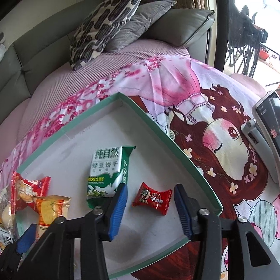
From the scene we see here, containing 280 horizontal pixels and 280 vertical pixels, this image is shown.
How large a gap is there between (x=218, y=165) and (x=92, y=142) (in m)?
0.189

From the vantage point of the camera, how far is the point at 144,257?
102 mm

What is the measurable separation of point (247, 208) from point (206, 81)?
24.6cm

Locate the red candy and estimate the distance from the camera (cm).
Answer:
[152, 198], 12.6 cm

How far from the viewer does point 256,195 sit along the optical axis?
10.5 cm

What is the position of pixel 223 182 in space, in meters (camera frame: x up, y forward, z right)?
(-0.049, 0.128, 0.099)

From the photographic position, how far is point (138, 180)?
15.4 cm

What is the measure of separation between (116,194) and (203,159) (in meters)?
0.113

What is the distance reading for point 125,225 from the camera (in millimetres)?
127

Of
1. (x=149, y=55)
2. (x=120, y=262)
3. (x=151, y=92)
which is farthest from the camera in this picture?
(x=149, y=55)

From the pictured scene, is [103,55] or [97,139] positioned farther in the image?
[103,55]

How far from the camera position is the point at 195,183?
0.127m

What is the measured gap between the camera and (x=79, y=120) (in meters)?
0.216

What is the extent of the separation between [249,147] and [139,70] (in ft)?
0.969

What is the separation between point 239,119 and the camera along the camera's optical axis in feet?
0.581

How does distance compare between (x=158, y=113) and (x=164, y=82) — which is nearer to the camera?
(x=158, y=113)

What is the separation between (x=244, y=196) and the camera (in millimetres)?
110

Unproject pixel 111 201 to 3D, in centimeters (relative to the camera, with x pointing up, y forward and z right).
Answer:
(-4.4, 8.8, -2.2)
